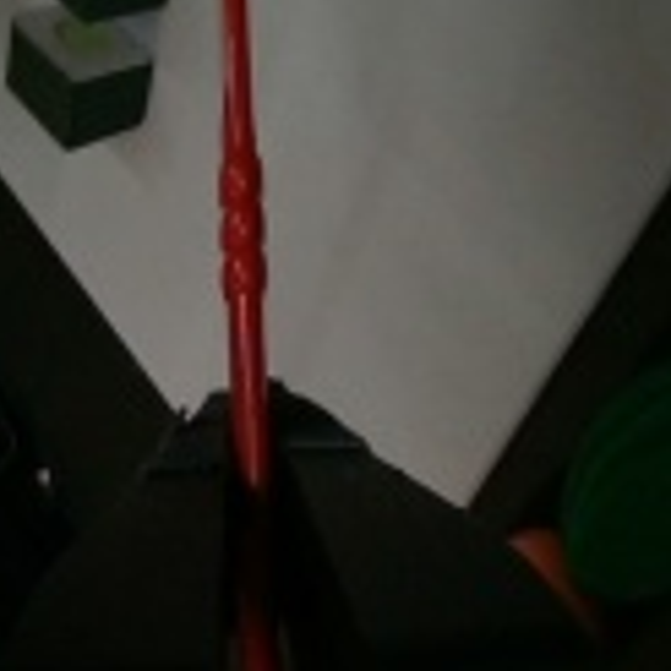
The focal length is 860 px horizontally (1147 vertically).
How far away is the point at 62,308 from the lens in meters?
0.375

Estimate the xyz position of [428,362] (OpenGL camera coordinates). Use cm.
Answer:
(2.7, -0.6, -26.6)

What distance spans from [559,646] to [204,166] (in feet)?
0.799

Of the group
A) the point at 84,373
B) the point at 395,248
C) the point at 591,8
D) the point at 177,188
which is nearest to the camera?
the point at 591,8

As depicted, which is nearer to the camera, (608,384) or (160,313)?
(608,384)

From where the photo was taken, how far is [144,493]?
101mm

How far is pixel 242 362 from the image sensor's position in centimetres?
11.3

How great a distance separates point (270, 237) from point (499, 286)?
8.6 cm

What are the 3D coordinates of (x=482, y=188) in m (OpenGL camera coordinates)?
(0.039, 0.030, -0.241)

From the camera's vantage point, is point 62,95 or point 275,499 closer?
point 275,499

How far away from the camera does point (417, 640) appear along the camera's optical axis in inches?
3.04

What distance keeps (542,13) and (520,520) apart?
0.349ft

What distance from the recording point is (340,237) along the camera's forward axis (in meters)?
0.276

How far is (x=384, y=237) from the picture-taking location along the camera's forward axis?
0.870ft

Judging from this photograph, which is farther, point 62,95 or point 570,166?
point 62,95

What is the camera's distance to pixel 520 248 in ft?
0.781

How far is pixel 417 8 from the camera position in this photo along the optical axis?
0.793ft

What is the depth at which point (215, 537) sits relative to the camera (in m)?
0.093

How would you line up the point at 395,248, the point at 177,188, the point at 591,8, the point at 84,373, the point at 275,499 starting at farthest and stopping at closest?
1. the point at 84,373
2. the point at 177,188
3. the point at 395,248
4. the point at 591,8
5. the point at 275,499

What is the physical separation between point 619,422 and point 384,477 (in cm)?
12.7

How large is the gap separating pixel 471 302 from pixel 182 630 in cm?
18.4

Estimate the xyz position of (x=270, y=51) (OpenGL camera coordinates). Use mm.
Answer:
(-22, 69, -278)

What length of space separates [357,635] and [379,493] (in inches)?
0.97
